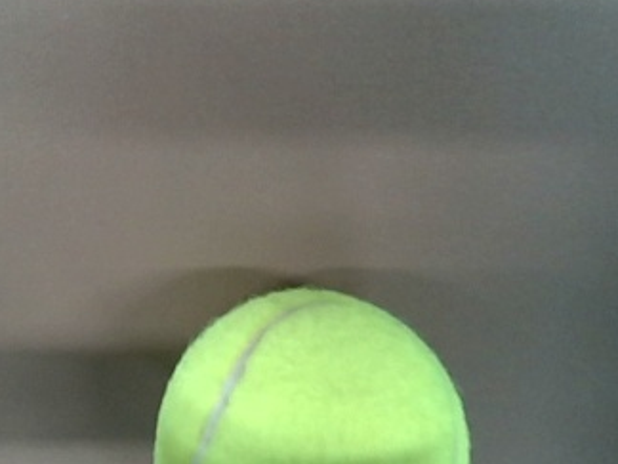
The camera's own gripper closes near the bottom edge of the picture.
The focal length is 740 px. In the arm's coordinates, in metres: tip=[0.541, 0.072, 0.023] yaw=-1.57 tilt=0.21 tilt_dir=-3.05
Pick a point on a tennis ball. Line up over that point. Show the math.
Tennis ball: at (309, 400)
Where the gripper would land: (162, 460)
Offset right in the image ~ 0.029 m
Offset up in the image ~ 0.026 m
Image right, in the arm's axes = (cos(yaw), sin(yaw)) = (cos(-1.57), sin(-1.57)) = (0.001, -1.000)
Image up, in the arm's axes = (-sin(yaw), cos(yaw)) = (1.000, 0.001)
Move = offset right * image right + offset up * image up = 0.029 * (0.001, -1.000) + 0.026 * (1.000, 0.001) = (0.026, -0.029) m
New position = tip + move = (0.541, 0.072) + (0.026, -0.029) = (0.567, 0.043) m
Length of the move = sqrt(0.026**2 + (-0.029)**2) = 0.039 m
Lined up already (within 0.02 m)? 0.039 >= 0.02, so no
